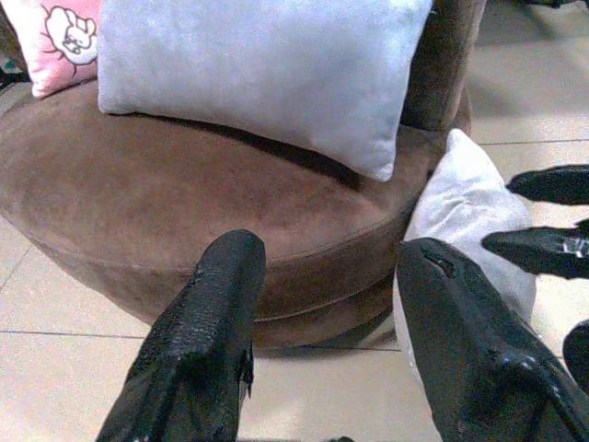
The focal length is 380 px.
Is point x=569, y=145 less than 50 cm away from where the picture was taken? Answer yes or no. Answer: no
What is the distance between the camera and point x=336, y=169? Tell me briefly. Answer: 43.7 cm from the camera.
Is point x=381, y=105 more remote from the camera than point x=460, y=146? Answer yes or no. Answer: no
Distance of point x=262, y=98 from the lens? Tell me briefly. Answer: I'd say 37.0 cm.
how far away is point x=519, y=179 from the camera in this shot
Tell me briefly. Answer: 30.4 cm or so.
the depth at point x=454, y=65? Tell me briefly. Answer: Approximately 41.4 cm.
